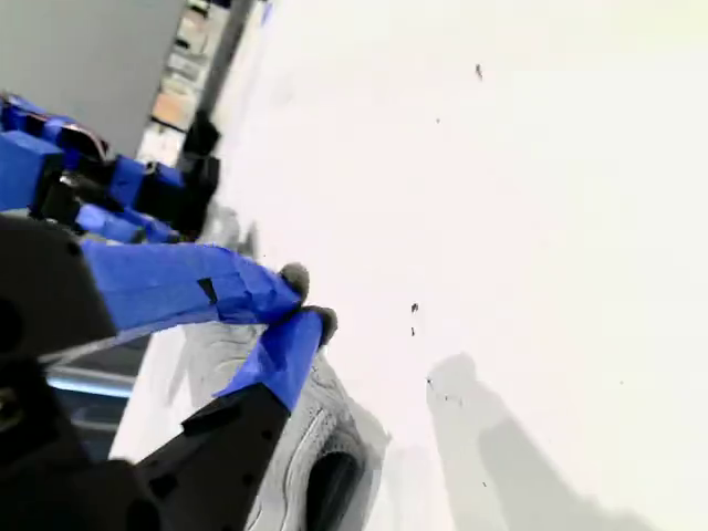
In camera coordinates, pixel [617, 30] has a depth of 138 millimeters.
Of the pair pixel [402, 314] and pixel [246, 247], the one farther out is pixel [246, 247].
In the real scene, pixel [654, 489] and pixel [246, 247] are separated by 342 millimeters, point to point.
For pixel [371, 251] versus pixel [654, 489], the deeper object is pixel [371, 251].
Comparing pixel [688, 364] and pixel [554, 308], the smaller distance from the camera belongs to pixel [688, 364].
